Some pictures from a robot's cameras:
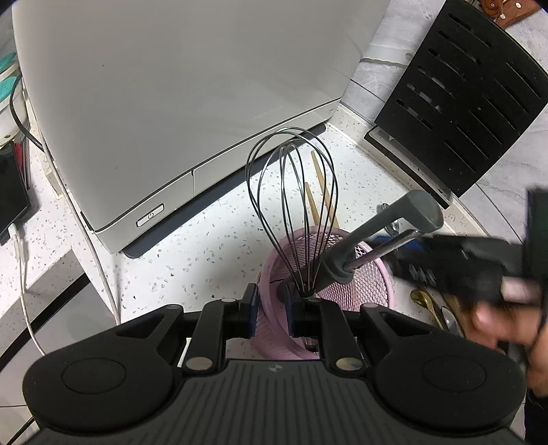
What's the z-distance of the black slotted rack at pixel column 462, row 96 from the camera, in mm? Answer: roughly 209 mm
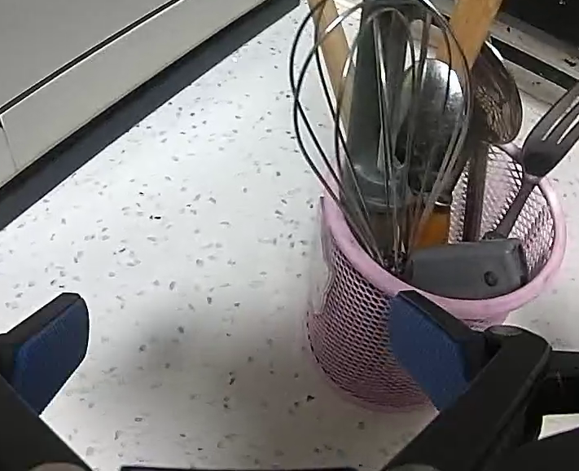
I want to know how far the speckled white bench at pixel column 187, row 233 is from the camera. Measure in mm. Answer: roughly 303 mm
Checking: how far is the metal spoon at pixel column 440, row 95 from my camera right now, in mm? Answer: roughly 175 mm
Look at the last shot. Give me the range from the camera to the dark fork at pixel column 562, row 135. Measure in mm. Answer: roughly 197 mm
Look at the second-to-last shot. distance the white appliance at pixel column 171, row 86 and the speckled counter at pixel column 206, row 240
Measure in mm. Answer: roughly 156 mm
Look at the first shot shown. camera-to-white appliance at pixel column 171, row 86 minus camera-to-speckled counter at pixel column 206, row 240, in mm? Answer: roughly -124 mm
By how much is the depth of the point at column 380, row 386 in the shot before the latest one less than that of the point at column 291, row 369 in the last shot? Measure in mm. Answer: 217 mm
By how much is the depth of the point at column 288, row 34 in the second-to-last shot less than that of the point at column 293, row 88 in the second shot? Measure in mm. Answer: 219 mm
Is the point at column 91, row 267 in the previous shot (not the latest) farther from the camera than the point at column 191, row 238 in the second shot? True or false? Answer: false
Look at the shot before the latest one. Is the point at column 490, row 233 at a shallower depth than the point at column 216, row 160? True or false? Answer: false
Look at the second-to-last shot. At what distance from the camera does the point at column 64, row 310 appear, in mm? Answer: roughly 245 mm
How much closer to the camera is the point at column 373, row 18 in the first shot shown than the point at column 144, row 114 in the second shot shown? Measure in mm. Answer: 131 mm
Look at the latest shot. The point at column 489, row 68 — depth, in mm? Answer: roughly 182 mm
